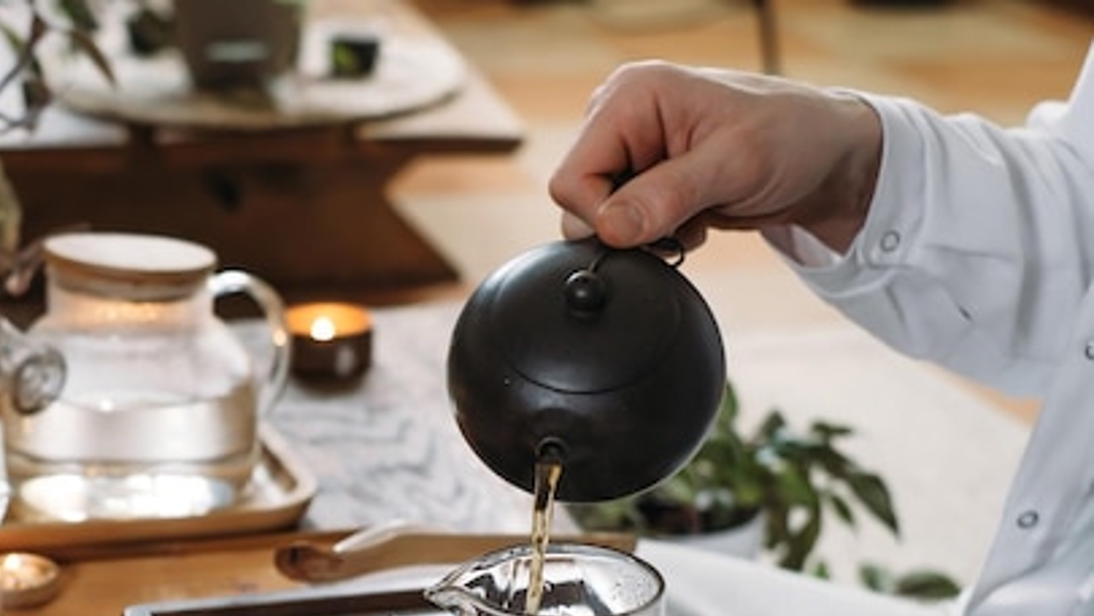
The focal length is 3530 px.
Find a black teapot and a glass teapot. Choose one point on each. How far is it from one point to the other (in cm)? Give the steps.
Black teapot: pixel (587, 368), depth ≈ 127.9 cm
Glass teapot: pixel (141, 385), depth ≈ 167.1 cm
Difference across the image ≈ 17.4 cm
Depth difference = 167.1 - 127.9 = 39.2 cm
Distance = √(difference across the image² + depth difference²) = √(17.4² + 39.2²) = 42.9 cm
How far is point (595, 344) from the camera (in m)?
1.279
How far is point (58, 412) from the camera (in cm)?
166.9
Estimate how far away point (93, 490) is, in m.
1.678
